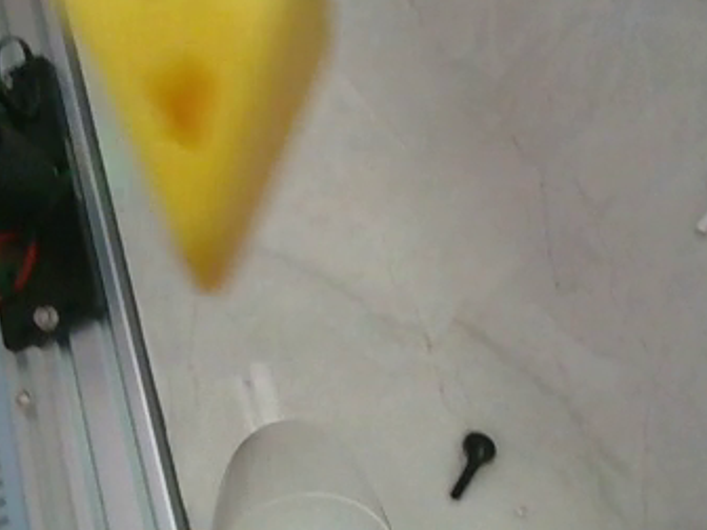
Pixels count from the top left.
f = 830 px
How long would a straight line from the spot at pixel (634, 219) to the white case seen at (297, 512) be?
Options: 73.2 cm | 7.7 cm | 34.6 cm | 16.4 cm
34.6 cm
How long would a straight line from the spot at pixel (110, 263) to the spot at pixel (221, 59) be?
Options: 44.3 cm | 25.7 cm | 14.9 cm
44.3 cm
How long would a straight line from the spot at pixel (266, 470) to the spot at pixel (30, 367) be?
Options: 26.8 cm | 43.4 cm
43.4 cm
